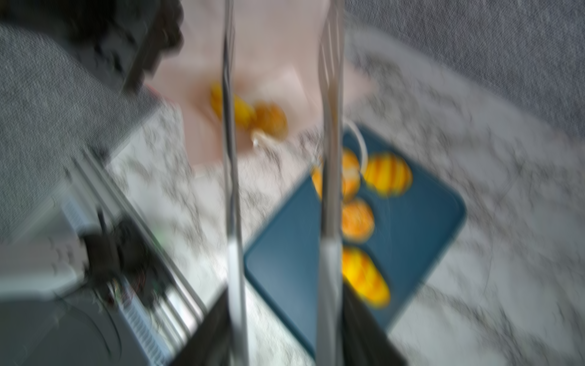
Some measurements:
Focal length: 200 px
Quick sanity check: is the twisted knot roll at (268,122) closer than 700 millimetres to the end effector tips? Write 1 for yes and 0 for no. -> 1
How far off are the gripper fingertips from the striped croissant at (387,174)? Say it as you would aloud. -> Three hundred thirty-nine millimetres.
